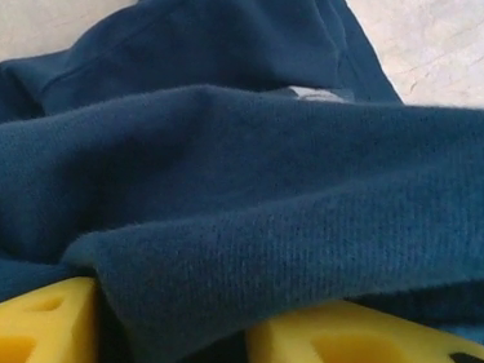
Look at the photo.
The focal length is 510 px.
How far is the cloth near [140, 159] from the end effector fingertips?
Roughly 3 cm.
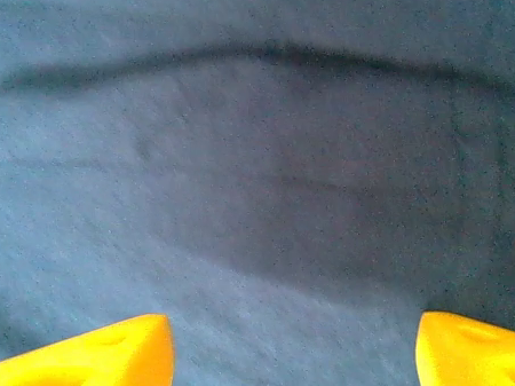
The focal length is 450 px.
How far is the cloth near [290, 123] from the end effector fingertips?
Roughly 4 cm.
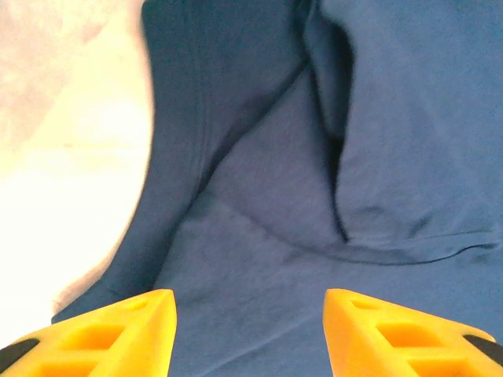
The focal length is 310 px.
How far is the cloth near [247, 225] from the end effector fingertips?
Roughly 7 cm.
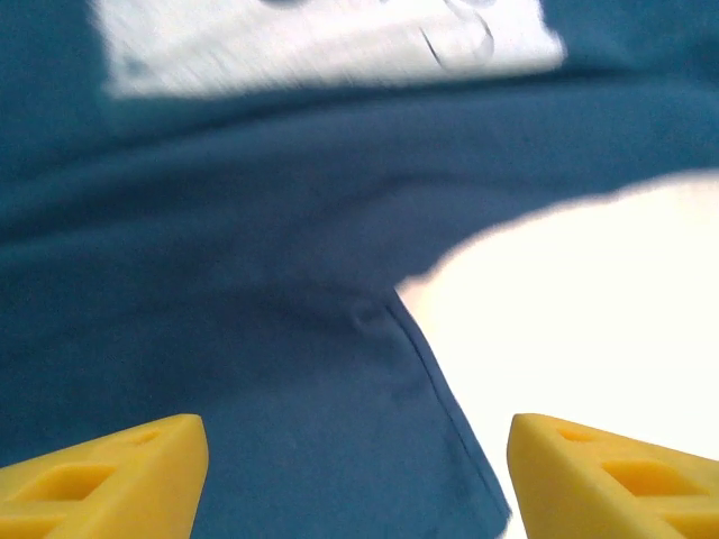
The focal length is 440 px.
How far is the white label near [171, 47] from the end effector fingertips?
Roughly 14 cm.
